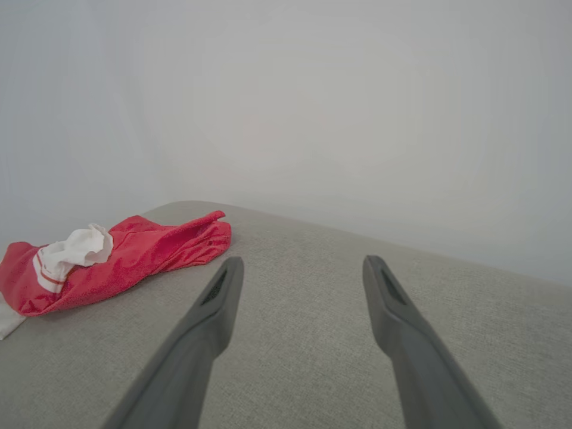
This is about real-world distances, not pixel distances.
1. If I drew a straight line from point x=291, y=81 to point x=42, y=313, how long would it be?
50.2 centimetres
2. Is point x=476, y=374 or is point x=291, y=81 the farther one from the camera?
point x=291, y=81
3. distance from camera to point x=339, y=335?
26.3 centimetres
